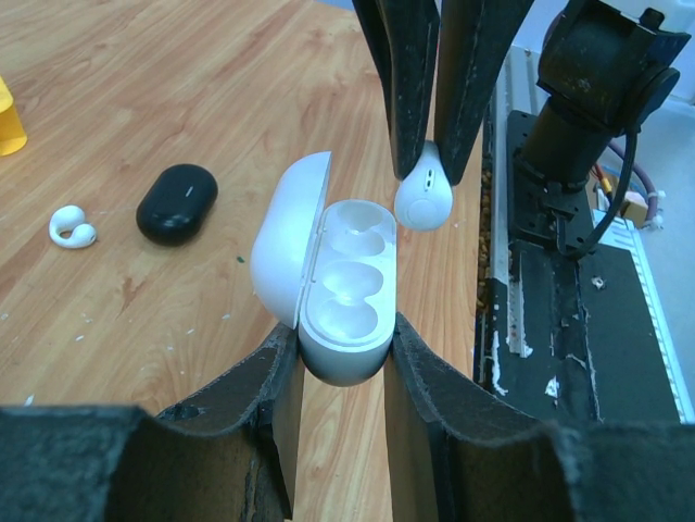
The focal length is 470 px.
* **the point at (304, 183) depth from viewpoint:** 12.6 centimeters
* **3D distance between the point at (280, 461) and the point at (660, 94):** 36.7 centimeters
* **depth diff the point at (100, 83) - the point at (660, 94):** 7.4 centimeters
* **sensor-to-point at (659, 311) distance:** 33.7 centimeters
